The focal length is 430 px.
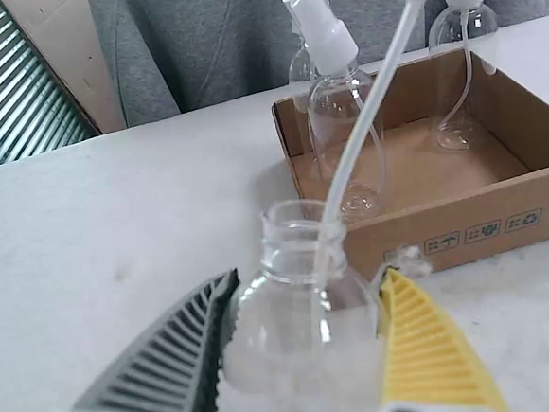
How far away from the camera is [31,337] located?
10.96 inches

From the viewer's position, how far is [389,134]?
0.345 metres

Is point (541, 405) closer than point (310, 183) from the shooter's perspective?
Yes

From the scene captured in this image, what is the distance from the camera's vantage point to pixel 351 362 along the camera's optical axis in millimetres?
115

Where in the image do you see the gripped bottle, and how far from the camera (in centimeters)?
(298, 331), 11.8 centimeters

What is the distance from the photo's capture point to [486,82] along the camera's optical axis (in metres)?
0.304

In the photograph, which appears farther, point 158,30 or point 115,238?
point 158,30

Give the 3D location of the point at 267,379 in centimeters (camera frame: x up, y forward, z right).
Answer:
(-4.7, 11.7, -0.2)

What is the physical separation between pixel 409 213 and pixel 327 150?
0.220ft

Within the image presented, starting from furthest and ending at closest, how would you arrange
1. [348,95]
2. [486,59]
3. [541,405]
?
[486,59] → [348,95] → [541,405]

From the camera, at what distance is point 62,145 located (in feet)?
3.033

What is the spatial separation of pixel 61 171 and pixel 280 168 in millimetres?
232

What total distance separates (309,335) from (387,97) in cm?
25.8

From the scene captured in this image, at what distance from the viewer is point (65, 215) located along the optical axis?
37.2 centimetres

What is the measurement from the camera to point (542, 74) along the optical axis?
1.156 feet

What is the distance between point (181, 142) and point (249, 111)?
0.250ft

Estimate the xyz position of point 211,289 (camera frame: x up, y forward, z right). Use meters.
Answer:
(-0.024, 0.121, -0.018)

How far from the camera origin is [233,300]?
0.399 ft
